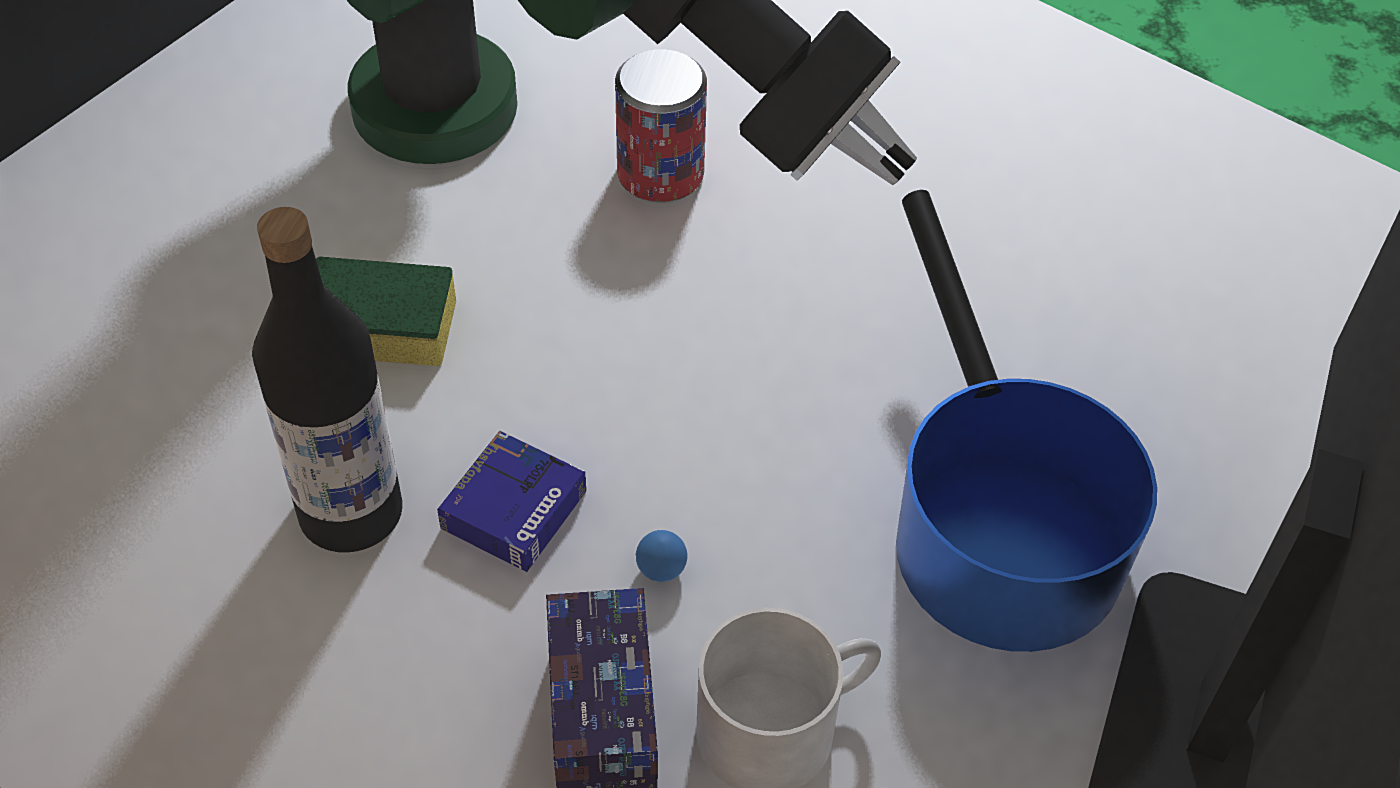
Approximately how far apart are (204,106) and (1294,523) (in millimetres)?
998

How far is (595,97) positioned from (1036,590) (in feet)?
2.107

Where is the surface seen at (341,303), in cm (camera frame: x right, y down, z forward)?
(-22.9, -5.8, 113.6)

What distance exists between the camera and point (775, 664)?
3.964ft

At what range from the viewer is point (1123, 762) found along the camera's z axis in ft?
3.860

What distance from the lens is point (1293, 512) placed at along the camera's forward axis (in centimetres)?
102.4

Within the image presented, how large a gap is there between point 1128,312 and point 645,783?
0.575 meters

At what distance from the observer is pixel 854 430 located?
4.436 feet

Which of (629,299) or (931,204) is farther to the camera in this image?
(629,299)

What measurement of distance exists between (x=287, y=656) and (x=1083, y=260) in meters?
0.708

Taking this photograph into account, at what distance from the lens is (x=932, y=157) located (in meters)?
1.534

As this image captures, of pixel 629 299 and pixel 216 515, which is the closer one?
pixel 216 515

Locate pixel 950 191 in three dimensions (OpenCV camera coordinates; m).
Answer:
(0.212, -0.172, 1.509)

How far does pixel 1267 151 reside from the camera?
5.076ft

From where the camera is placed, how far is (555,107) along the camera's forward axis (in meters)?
1.562

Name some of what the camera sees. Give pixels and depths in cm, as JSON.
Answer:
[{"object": "pot", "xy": [1015, 491], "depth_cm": 131.6}, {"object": "box", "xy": [601, 690], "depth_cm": 112.5}]

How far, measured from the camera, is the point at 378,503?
4.099ft

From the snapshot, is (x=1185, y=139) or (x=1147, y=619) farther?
(x=1185, y=139)
